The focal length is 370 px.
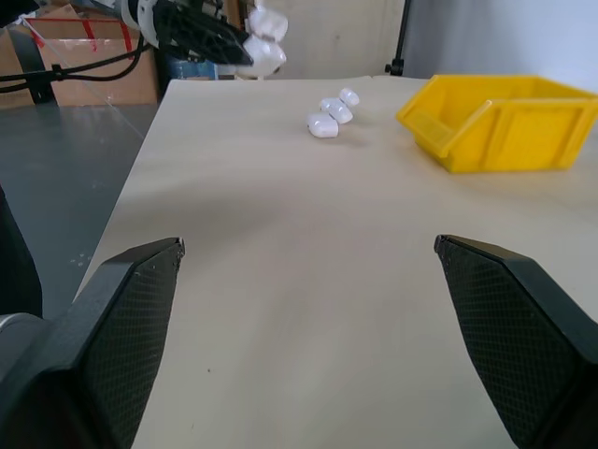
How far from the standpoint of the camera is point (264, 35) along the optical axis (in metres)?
0.32

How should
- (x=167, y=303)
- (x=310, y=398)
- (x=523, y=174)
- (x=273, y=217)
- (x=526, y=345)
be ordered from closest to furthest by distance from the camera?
(x=526, y=345)
(x=167, y=303)
(x=310, y=398)
(x=273, y=217)
(x=523, y=174)

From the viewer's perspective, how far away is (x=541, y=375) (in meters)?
0.06

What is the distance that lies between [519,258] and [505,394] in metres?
0.03

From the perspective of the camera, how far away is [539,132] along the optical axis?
15.00 inches

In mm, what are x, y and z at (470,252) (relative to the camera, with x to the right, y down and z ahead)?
(42, 6, 87)

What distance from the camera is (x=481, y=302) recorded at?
0.08 m

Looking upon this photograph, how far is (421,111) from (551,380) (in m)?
0.42

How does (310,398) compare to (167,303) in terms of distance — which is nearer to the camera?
(167,303)

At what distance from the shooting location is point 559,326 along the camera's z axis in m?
0.06

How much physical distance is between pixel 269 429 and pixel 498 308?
0.12 m

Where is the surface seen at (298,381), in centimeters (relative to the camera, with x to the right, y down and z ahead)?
(0.2, 7.6, 18.0)

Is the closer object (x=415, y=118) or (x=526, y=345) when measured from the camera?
(x=526, y=345)

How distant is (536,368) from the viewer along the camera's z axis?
0.06 m

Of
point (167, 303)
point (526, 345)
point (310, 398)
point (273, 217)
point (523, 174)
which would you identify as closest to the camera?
point (526, 345)

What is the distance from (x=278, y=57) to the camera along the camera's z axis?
330 millimetres

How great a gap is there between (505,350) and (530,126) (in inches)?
15.20

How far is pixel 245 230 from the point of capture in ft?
0.95

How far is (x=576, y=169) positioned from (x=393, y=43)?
36.55 inches

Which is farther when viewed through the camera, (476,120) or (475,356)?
(476,120)

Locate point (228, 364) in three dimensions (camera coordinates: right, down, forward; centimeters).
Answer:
(-3.4, 7.1, 18.8)

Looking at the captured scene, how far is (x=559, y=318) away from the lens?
0.202 ft
